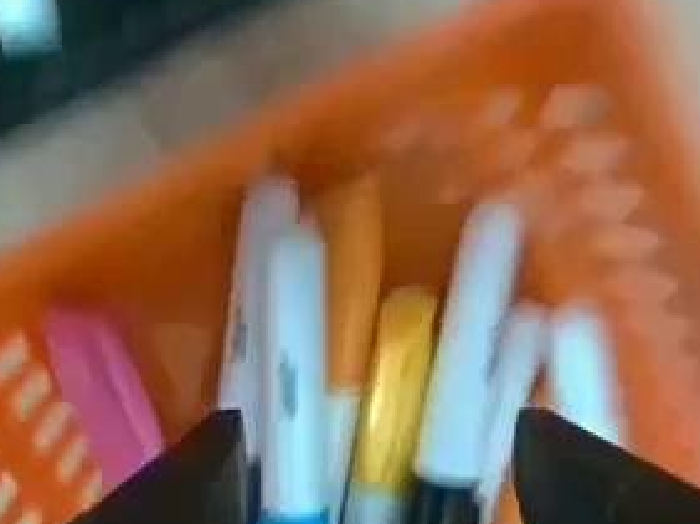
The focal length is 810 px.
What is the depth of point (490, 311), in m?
0.141
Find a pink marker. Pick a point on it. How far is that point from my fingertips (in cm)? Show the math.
Where the fingertips would meet: at (380, 433), depth ≈ 10.9 cm
Pink marker: at (98, 393), depth ≈ 14.4 cm
Ahead = object depth - fingertip depth = 14.4 - 10.9 = 3.5 cm
Right of the fingertips ≈ -4.7 cm
Down from the fingertips ≈ -0.1 cm
Total distance = √(ahead² + right² + down²) = √(3.5² + (-4.7)² + (-0.1)²) = 5.9 cm
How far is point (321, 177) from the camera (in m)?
0.144
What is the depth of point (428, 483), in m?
0.145
